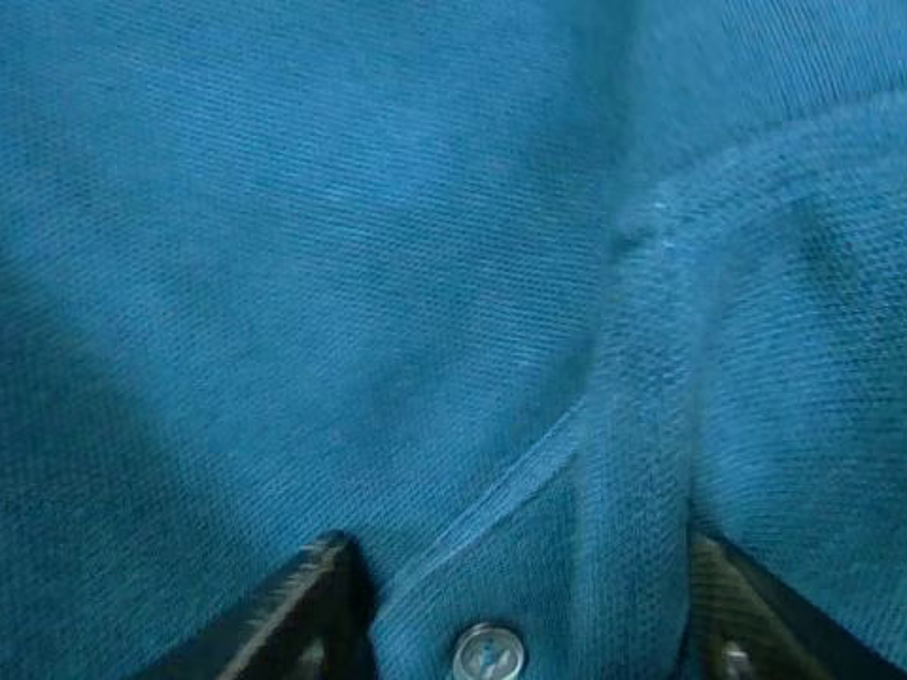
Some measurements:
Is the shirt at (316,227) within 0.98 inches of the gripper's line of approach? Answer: no
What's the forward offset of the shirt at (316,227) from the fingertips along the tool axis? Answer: 3.0 centimetres
